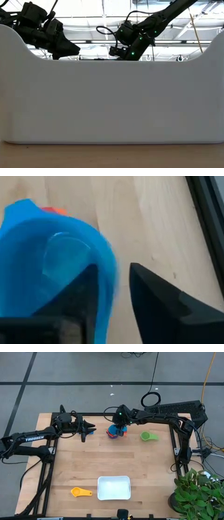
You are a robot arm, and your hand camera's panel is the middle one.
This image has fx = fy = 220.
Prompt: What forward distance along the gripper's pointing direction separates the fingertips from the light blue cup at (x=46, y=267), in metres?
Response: 0.044

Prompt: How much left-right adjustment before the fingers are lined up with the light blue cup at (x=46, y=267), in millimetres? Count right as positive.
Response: -43

